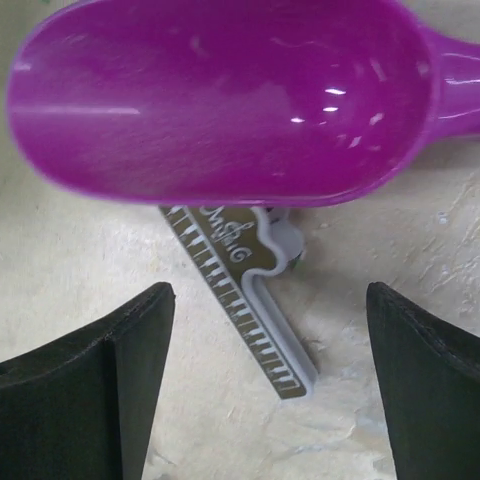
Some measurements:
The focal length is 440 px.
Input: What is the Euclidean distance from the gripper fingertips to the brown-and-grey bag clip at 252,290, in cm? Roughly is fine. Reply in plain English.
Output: It's 3 centimetres.
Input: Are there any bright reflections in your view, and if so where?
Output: Yes, small white glints on the purple plastic
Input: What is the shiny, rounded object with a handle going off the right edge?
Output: A scoop
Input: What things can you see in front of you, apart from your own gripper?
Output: A purple scoop and a brown-and-grey item with piano keys on it, on a pale surface
